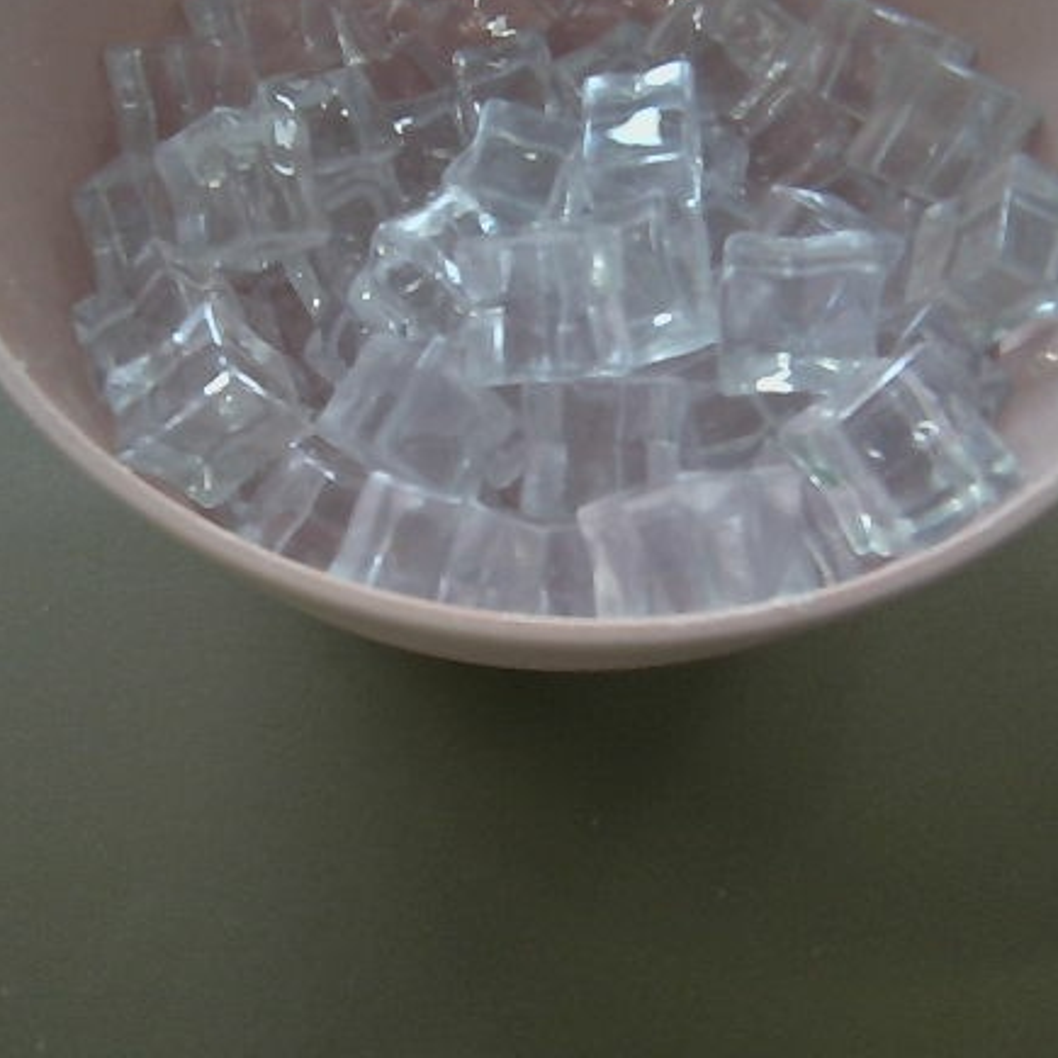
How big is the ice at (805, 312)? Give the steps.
Actual size ≈ 2.6 cm
Edges: (721, 312), (879, 312)
Size in pixels = 879 - 721 = 158 px
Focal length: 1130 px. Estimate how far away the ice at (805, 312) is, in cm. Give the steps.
Depth = focal length × actual size / size in pixels = 1130 × 2.6 / 158 = 18.6 cm
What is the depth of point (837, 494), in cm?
16.8
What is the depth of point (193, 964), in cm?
21.0
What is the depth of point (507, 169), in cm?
21.3
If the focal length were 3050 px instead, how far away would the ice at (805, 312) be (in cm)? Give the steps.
Depth = focal length × actual size / size in pixels = 3050 × 2.6 / 158 = 50.2 cm
